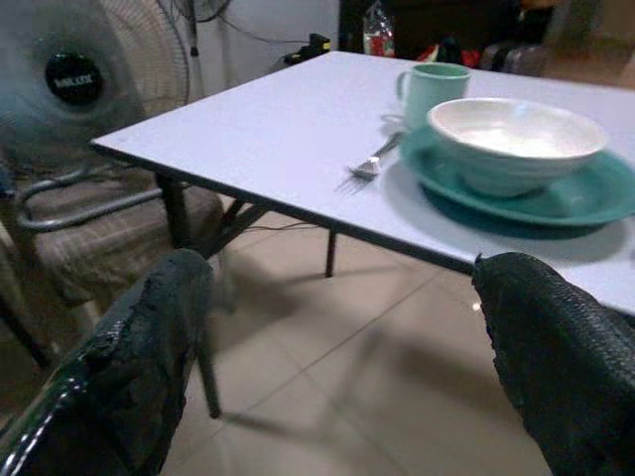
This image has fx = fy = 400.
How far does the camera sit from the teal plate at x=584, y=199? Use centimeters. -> 36.9
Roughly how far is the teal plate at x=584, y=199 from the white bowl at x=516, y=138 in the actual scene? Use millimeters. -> 85
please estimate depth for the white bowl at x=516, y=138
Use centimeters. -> 39.6
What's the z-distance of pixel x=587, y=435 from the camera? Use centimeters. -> 6.2
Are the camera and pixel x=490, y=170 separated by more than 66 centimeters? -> No
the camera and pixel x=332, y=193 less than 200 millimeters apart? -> No
